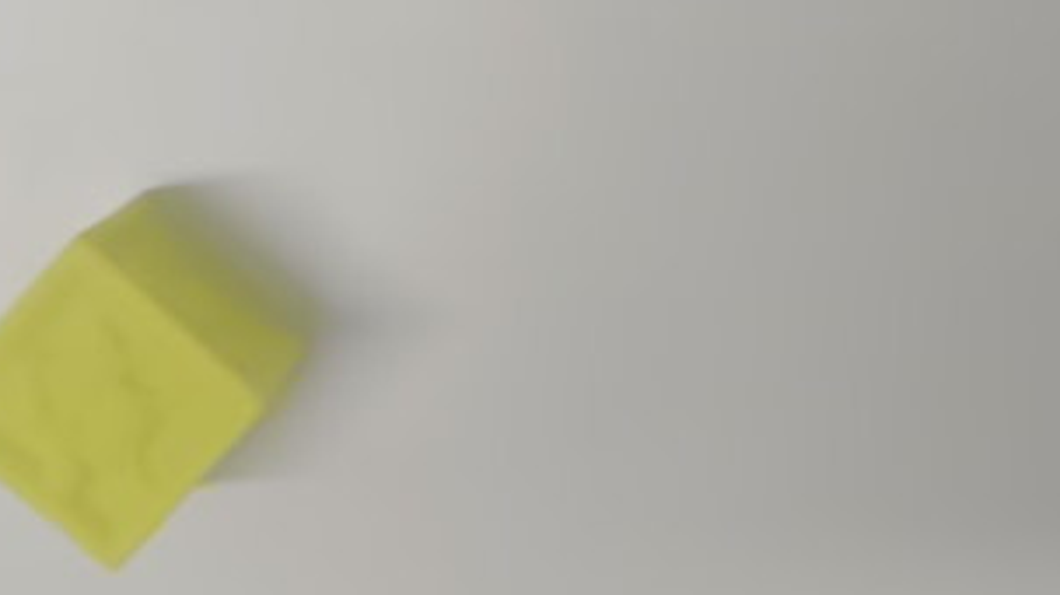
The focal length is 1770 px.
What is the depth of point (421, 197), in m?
0.418
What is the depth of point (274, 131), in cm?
41.4
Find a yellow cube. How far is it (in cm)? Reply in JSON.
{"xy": [124, 372], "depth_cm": 38.0}
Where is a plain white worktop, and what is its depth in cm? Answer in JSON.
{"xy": [862, 96], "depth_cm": 40.7}
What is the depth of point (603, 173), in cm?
41.4
